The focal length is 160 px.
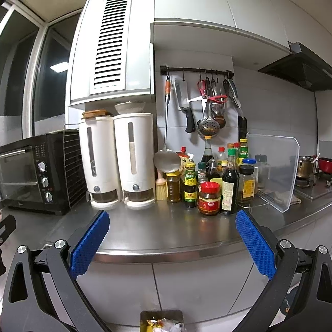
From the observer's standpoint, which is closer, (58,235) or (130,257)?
(130,257)

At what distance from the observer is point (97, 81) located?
0.628 metres

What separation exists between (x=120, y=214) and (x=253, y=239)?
23.55 inches

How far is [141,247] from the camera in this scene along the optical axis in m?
0.409

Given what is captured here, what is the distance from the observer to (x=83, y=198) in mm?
745

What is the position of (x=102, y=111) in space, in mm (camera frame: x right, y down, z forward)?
(-279, -239, 621)

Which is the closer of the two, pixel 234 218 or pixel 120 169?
pixel 234 218

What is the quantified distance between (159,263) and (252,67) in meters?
1.221

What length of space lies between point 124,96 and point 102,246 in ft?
2.062

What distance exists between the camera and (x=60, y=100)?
0.894 m

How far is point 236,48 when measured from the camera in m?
0.600

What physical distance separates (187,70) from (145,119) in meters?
0.377

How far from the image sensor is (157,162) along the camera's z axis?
67.4 centimetres

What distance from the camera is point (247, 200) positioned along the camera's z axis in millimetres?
551

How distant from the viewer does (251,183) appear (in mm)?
535

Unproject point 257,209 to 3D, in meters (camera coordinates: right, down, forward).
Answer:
(0.381, 0.180, 0.557)

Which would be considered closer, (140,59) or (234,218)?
(234,218)

